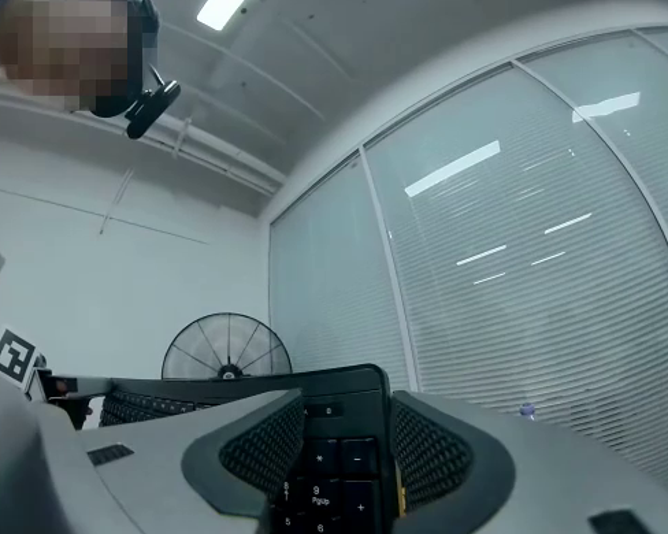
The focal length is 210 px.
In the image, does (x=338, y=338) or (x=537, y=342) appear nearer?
(x=537, y=342)

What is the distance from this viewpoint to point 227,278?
4.684 ft

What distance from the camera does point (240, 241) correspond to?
1608 millimetres

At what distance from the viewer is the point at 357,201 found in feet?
3.590

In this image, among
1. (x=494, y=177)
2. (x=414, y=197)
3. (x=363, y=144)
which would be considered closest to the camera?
(x=494, y=177)

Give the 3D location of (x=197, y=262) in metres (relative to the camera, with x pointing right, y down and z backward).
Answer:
(-0.949, -0.048, -1.329)

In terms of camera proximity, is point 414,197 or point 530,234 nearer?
point 530,234

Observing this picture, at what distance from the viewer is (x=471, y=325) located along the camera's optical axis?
58.0cm

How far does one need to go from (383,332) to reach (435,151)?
84.1cm

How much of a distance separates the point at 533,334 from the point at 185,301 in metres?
1.713

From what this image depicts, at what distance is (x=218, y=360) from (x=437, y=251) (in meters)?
1.178

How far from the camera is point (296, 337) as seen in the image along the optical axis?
3.885ft

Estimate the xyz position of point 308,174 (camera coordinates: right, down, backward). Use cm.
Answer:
(-19.0, -67.6, -146.8)

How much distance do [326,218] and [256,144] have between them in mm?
1120

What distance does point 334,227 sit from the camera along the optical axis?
1.172m

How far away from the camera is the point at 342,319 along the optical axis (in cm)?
97.4

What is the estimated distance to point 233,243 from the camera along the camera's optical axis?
1564 millimetres

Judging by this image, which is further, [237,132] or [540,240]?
[237,132]

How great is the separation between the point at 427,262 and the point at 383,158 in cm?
63.5

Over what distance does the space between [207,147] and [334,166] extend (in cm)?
94.0

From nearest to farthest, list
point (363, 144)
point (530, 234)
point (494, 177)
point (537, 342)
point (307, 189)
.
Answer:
point (537, 342) → point (530, 234) → point (494, 177) → point (363, 144) → point (307, 189)

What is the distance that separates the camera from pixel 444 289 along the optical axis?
68.0cm

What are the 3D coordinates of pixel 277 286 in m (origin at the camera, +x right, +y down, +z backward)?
(-0.403, 0.137, -1.444)
